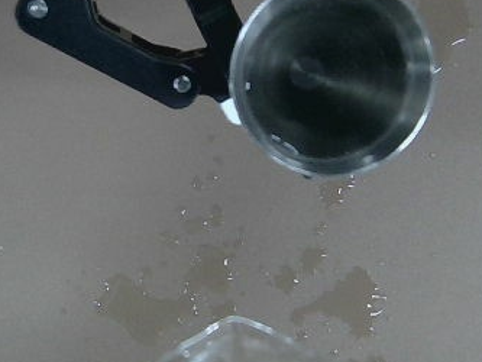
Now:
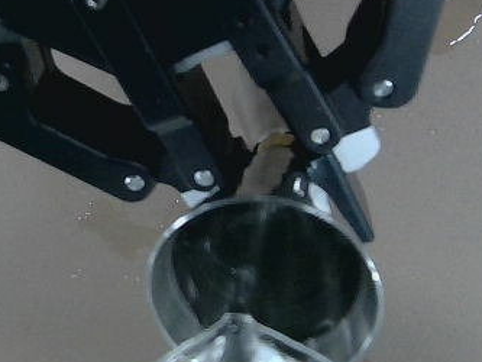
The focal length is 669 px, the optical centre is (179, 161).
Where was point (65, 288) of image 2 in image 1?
out of view
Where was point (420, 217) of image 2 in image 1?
[440, 248]
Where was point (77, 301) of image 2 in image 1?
out of view
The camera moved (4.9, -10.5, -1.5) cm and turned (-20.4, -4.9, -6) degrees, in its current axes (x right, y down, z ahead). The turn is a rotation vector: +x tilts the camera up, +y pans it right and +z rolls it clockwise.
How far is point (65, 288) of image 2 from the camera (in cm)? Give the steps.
Same point in image 1: out of view, so can't triangulate
Depth by eye ≈ 46.6 cm
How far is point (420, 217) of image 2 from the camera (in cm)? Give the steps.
Same point in image 1: (440, 248)
Lens distortion: small
Without the rotation = (440, 248) rotated by (20.4, 4.9, 6) degrees = (514, 38)
Parallax in y = 38 - 217 = -179 px
Pixels from centre = 38 - 161 = -123 px
Depth = (focal length × move down - pixels from centre × move ahead) / parallax = (669 × (-10.5) - (-123) × (-1.5)) / (-179) = (-7024.5 - 184.5) / (-179) = -7209 / (-179) = 40.3 cm
